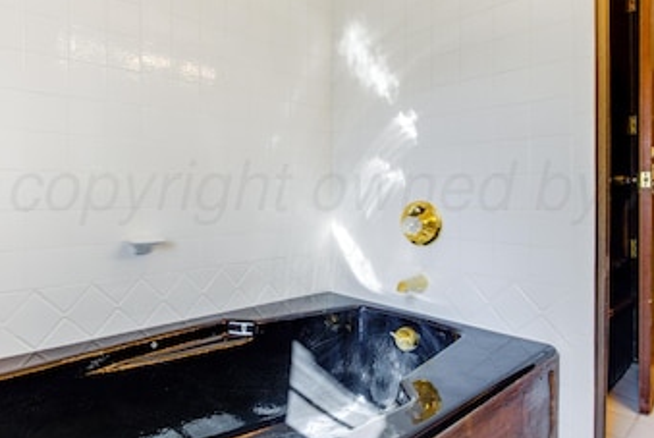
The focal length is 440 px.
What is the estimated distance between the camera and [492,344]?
60.4 inches

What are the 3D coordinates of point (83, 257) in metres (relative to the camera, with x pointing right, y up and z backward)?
(-0.83, -0.12, -1.41)

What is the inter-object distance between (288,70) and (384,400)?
1.44 metres

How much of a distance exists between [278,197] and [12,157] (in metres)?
1.06

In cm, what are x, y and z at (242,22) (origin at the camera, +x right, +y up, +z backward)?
(-37, 84, -180)

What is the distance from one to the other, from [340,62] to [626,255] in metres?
1.75

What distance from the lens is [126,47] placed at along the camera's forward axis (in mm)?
1449

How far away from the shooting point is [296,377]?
1.77 meters

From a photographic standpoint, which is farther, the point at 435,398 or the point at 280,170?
the point at 280,170

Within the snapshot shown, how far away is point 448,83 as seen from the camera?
1769 millimetres

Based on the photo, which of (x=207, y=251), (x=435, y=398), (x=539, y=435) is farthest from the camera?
(x=207, y=251)

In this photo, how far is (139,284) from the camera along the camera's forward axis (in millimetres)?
1543

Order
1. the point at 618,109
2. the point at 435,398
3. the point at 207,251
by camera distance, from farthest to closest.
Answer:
the point at 618,109 → the point at 207,251 → the point at 435,398

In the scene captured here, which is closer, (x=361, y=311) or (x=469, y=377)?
(x=469, y=377)

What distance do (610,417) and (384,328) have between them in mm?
1094

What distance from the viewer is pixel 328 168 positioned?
2206 millimetres

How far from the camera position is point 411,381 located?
1231 mm

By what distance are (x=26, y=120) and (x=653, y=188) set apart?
7.79 feet

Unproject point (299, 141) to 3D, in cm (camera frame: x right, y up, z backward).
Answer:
(-15, 37, -207)

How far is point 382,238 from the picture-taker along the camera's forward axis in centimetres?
202

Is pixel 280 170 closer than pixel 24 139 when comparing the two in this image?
No

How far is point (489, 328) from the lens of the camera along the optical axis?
1.70 meters

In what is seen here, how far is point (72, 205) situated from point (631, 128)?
2.60 m
